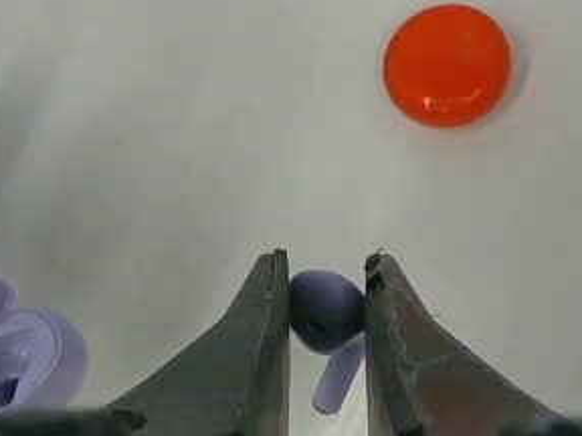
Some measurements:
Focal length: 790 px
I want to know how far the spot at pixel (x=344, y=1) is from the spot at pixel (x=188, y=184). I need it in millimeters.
That's roughly 102 millimeters.
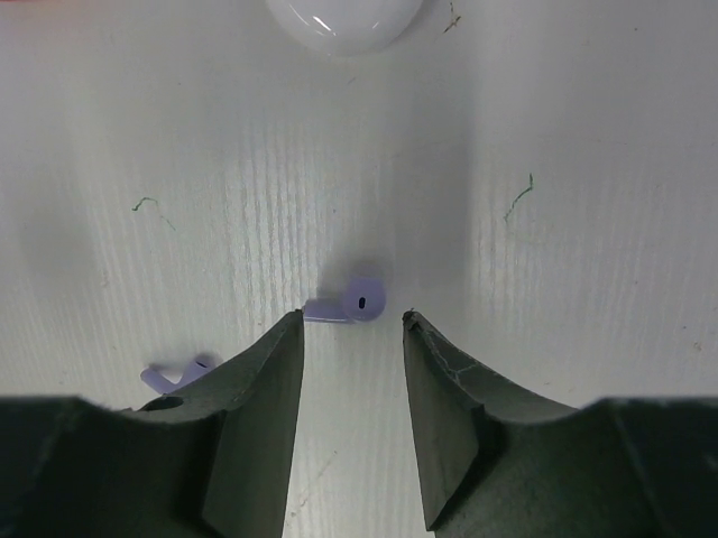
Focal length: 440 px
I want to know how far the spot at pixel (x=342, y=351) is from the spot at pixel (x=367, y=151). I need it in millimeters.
That's roughly 76 millimeters.
